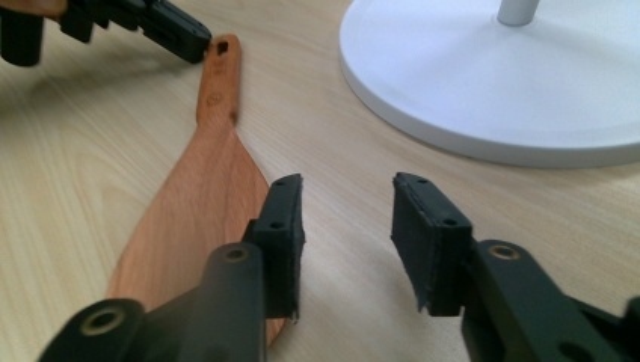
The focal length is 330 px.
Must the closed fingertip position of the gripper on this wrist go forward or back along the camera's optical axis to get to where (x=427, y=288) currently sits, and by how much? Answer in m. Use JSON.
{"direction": "back", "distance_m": 0.036}

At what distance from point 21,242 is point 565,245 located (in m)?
0.243

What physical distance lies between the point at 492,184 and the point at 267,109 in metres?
0.126

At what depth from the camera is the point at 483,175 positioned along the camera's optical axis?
0.143 meters

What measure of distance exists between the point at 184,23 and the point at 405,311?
220 millimetres

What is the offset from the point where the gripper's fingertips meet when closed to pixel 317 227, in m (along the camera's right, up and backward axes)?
(-0.010, -0.013, -0.029)

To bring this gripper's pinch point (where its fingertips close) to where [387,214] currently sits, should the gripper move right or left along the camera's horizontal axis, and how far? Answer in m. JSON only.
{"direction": "right", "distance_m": 0.020}

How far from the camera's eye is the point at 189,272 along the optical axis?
0.426ft

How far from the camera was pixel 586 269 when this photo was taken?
0.374ft

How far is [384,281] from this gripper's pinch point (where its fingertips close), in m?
0.036

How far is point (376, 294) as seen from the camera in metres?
0.120

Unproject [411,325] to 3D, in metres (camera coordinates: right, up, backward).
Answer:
(0.031, -0.050, -0.112)

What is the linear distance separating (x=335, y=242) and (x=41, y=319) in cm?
12.6

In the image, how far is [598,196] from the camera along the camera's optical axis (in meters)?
0.129

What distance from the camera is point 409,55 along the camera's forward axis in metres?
0.187

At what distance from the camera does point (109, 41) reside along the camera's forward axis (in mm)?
286

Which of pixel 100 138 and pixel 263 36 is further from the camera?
pixel 263 36

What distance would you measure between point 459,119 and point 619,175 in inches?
2.59

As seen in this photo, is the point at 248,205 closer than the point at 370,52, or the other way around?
the point at 248,205

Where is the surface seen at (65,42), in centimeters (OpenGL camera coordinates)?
(-23.2, 12.6, -29.8)

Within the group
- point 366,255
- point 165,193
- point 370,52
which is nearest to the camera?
point 366,255

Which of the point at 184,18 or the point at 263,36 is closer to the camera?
the point at 184,18

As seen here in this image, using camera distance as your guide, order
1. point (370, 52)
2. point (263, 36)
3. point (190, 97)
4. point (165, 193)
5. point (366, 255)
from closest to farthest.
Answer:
point (366, 255)
point (165, 193)
point (370, 52)
point (190, 97)
point (263, 36)

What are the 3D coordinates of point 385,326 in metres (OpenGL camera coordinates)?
(0.023, -0.051, -0.113)

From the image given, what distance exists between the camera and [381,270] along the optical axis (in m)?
0.125

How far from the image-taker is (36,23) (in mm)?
225
